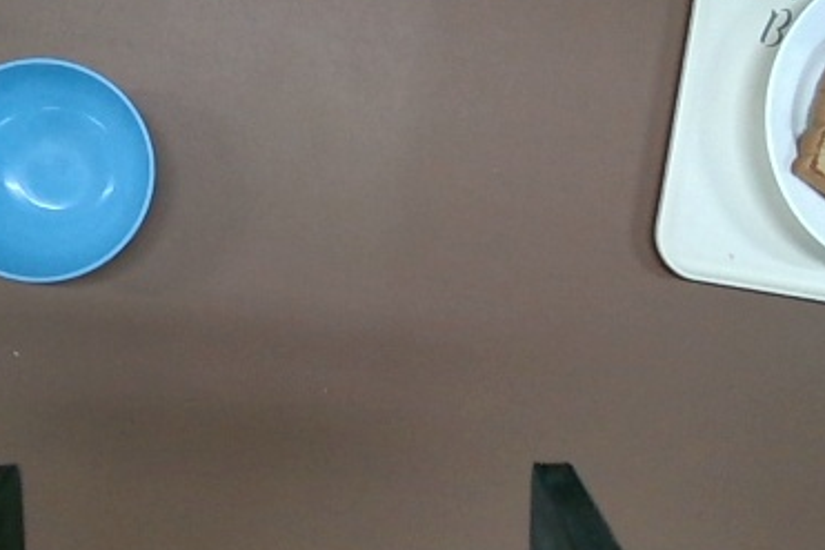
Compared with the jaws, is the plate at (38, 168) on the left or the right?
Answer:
From what I can see, left.
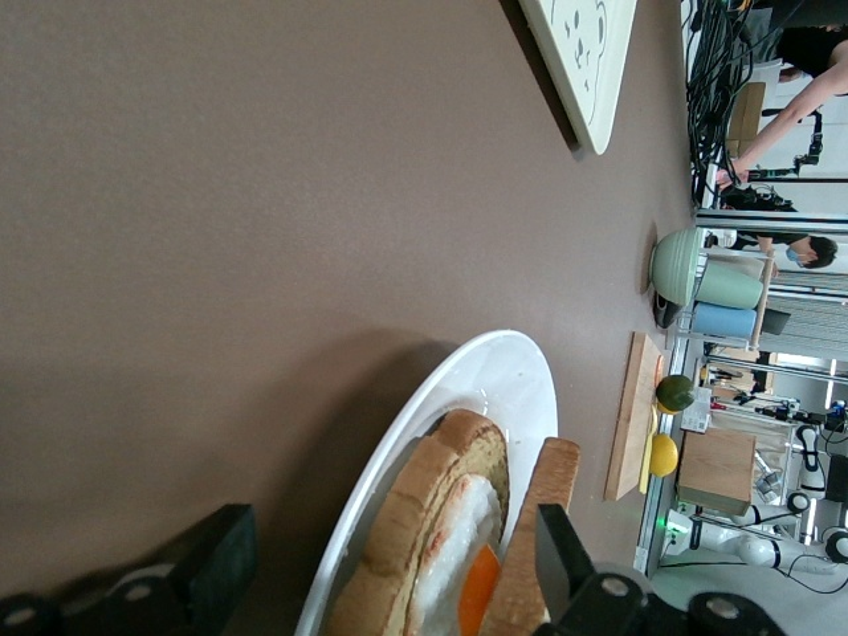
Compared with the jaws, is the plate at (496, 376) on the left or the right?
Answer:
From what I can see, right.
